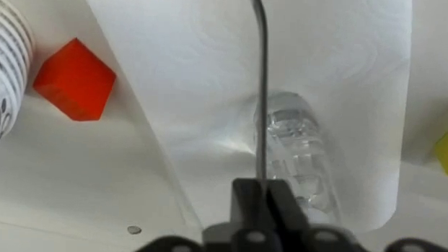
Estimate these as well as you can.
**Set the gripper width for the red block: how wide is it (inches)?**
Around 1.9 in across.

